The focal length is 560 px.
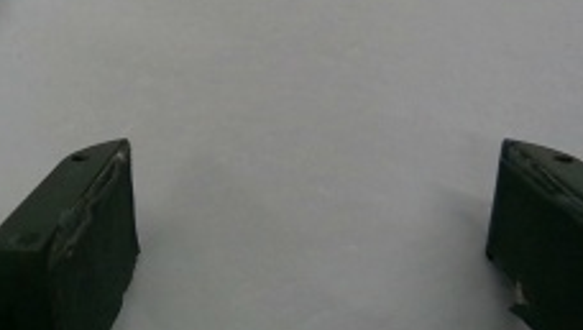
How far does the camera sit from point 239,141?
116 millimetres

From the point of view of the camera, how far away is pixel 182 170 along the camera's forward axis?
0.369 ft

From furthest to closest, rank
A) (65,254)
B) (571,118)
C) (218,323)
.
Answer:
(571,118) > (218,323) > (65,254)

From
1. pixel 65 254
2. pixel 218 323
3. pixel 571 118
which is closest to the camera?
pixel 65 254

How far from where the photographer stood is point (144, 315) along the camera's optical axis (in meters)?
0.100

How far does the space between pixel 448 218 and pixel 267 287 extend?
3.8cm

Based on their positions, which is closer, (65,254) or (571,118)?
(65,254)

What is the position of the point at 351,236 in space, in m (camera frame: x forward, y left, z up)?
(0.108, -0.011, -0.014)

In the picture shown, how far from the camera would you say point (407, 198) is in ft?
0.368

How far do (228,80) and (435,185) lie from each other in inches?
1.95

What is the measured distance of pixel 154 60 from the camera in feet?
0.407

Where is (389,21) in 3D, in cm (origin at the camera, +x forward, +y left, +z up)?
(13.2, -2.3, 3.4)

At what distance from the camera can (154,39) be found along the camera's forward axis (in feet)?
0.416

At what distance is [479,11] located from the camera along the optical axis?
134 millimetres

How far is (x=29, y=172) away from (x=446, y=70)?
93 mm

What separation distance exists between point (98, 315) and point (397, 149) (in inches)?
2.69

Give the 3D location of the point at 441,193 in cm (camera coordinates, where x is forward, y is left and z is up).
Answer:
(11.3, -3.0, -0.6)

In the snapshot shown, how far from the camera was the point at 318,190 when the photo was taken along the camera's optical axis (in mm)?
112

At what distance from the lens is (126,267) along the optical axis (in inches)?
3.65

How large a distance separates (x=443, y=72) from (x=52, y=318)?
9.6 centimetres

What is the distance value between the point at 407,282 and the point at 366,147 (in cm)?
2.9

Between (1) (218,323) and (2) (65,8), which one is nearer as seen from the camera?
(1) (218,323)
